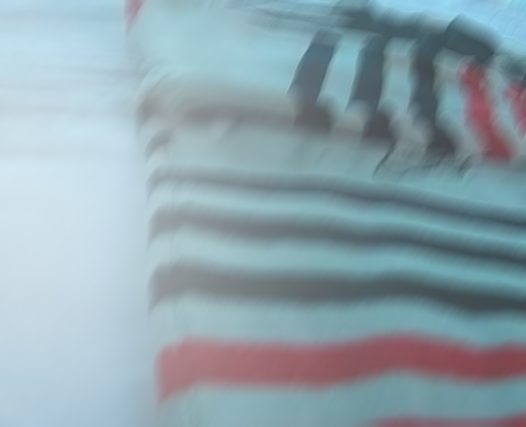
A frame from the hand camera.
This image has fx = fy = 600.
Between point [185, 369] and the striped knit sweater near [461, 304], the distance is 116 millimetres.
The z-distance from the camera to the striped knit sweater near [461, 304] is 228 millimetres.
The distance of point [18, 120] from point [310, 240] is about 176 millimetres.
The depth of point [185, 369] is 176 millimetres.
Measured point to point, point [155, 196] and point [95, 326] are 73 millimetres apart.
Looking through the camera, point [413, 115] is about 341 millimetres away.
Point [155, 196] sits 250 millimetres from the camera.
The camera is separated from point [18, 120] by 306 millimetres.
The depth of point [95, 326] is 194 millimetres.
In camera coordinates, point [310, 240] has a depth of 242 millimetres.
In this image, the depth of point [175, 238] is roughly 226 millimetres.
